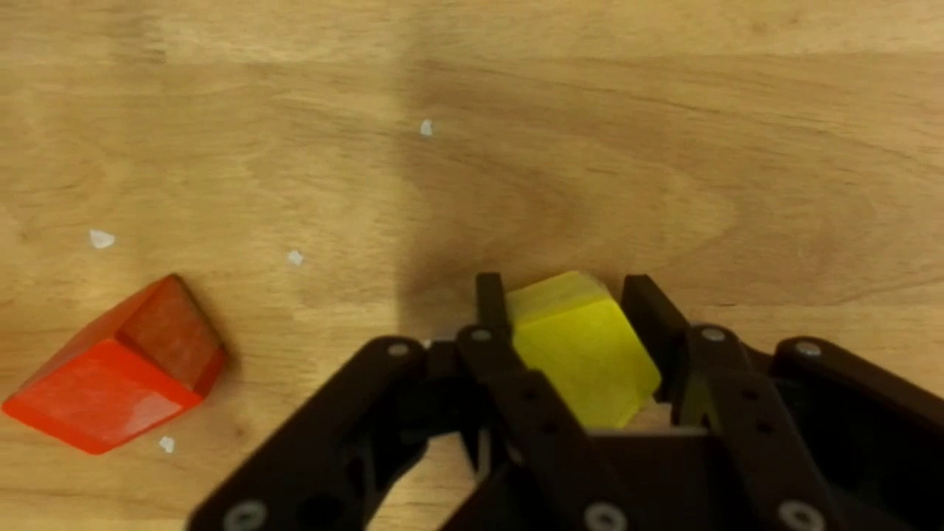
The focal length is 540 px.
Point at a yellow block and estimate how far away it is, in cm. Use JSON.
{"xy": [586, 357], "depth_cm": 13.6}
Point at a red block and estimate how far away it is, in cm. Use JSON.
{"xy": [111, 387], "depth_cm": 14.2}
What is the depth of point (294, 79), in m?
0.159
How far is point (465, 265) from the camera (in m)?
0.166
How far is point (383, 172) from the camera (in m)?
0.163
